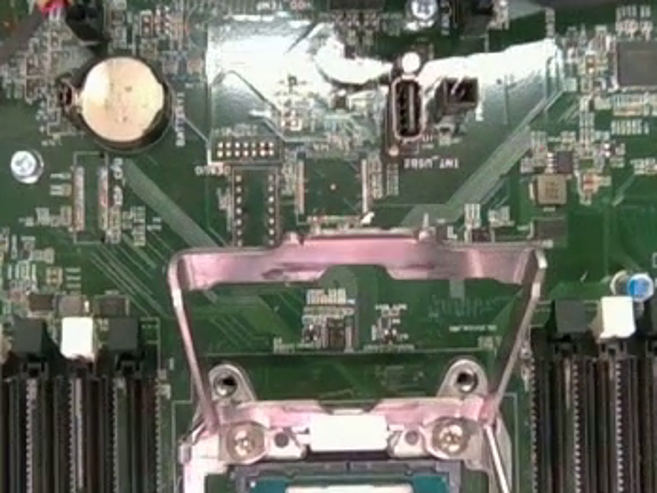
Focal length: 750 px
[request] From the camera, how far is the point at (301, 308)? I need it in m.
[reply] 0.178 m
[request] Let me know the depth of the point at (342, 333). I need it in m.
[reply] 0.177 m
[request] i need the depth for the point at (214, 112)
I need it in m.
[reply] 0.181 m
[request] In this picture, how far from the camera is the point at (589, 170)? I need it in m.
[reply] 0.182 m
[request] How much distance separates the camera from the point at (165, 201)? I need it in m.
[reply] 0.179 m
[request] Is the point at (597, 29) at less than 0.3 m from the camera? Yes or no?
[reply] yes
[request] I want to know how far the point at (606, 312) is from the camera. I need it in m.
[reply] 0.161 m
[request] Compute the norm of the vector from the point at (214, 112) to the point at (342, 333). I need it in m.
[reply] 0.061 m
